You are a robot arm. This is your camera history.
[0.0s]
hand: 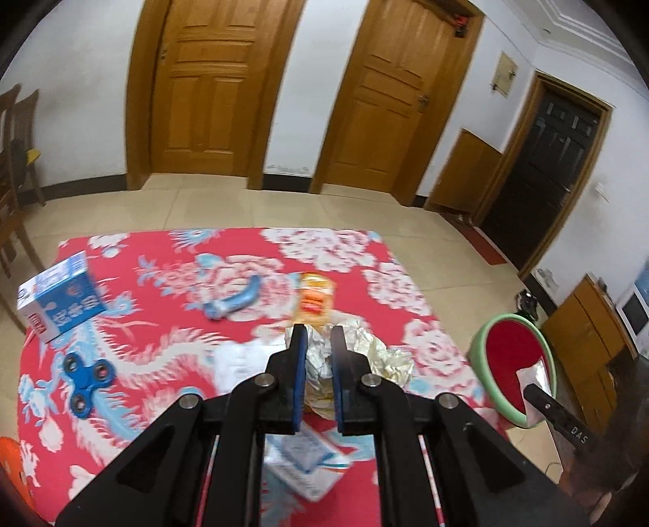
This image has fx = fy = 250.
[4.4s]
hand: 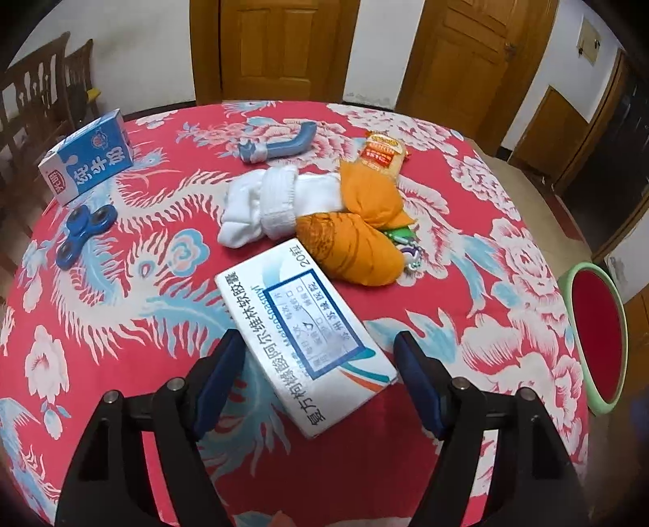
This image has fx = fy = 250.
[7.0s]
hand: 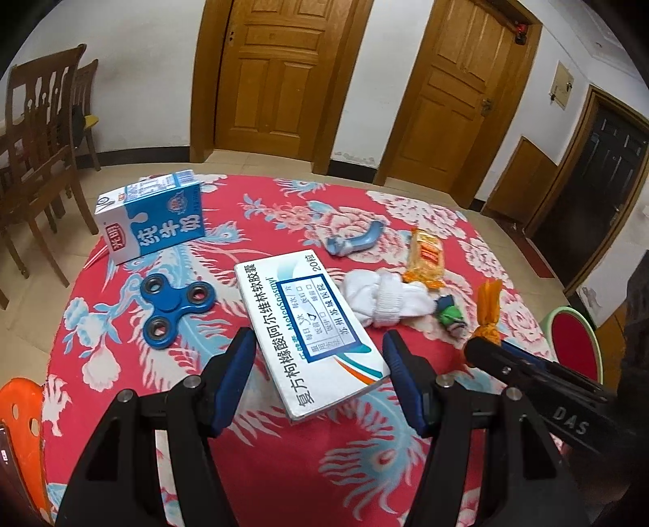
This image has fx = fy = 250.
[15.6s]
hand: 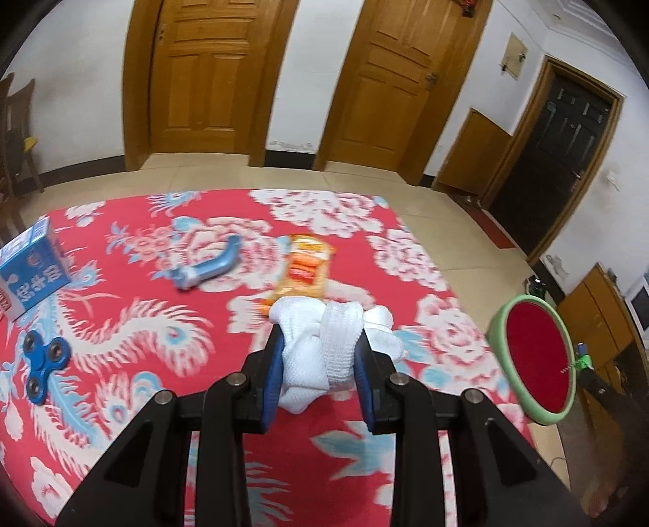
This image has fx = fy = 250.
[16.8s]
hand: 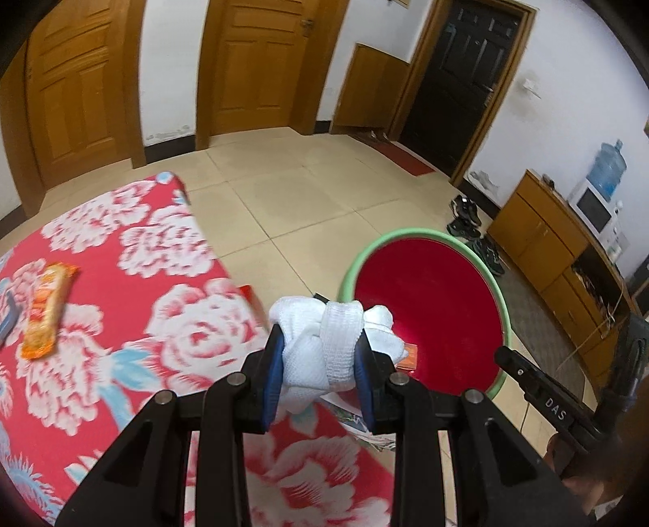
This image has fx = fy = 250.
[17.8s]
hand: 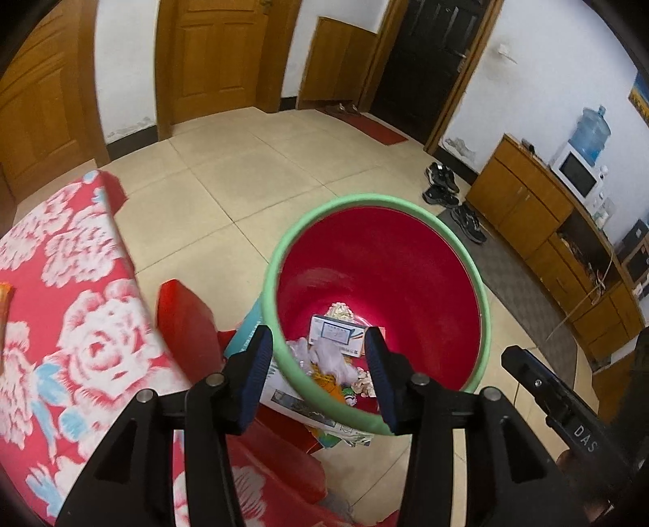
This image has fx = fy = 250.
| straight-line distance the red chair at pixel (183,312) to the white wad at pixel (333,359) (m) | 0.23 |
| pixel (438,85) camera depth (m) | 1.57 |
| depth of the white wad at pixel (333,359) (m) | 0.37 |
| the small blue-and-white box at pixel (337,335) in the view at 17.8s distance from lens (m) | 0.39 |
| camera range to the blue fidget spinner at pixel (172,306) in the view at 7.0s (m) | 0.17 |
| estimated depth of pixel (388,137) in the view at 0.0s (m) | 1.84 |
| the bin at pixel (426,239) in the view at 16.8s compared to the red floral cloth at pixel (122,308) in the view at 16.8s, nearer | red floral cloth |
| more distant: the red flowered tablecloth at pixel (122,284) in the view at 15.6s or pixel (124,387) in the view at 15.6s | red flowered tablecloth at pixel (122,284) in the view at 15.6s |
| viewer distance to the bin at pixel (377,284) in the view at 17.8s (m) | 0.39 |
